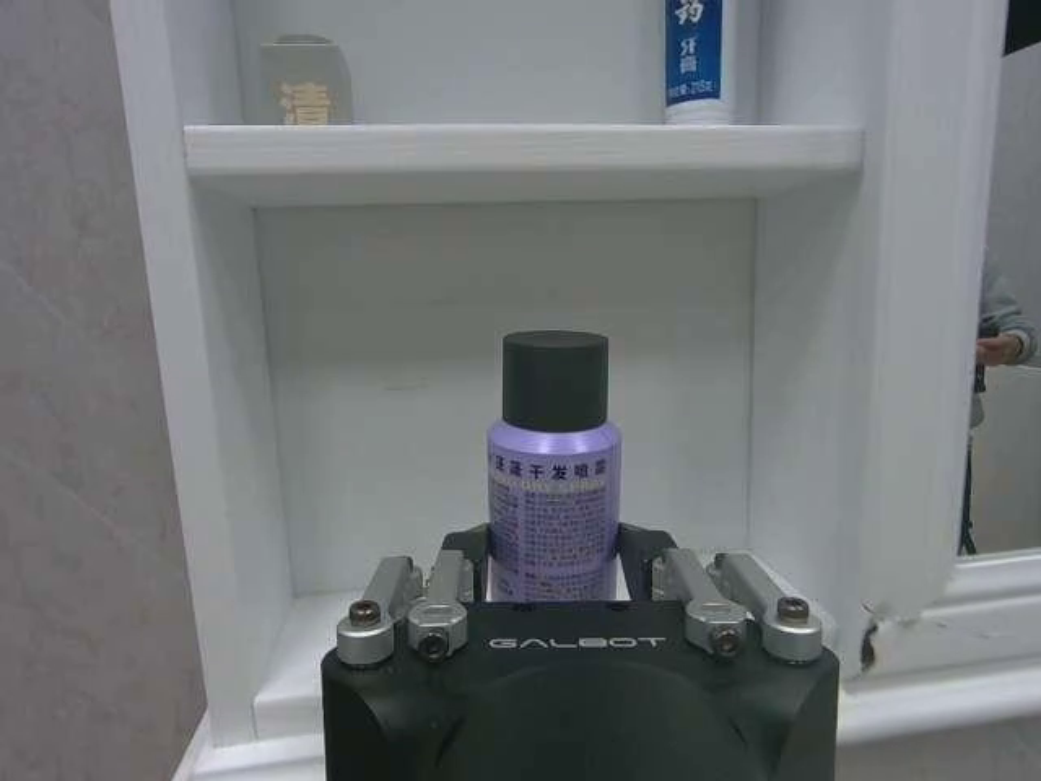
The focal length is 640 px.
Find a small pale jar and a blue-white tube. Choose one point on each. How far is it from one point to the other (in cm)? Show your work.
Small pale jar: at (306, 82), depth ≈ 25.5 cm
Blue-white tube: at (703, 57), depth ≈ 30.5 cm
Gap across the image ≈ 17.8 cm
Depth gap = 30.5 − 25.5 = 5.0 cm
Distance = √(gap across the image² + depth gap²) = √(17.8² + 5.0²) = 18.5 cm
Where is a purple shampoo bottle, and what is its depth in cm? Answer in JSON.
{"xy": [553, 505], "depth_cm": 19.4}
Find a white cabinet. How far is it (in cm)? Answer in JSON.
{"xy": [522, 150], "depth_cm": 23.9}
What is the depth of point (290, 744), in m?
0.26
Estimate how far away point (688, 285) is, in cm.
35.4
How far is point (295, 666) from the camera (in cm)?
28.3
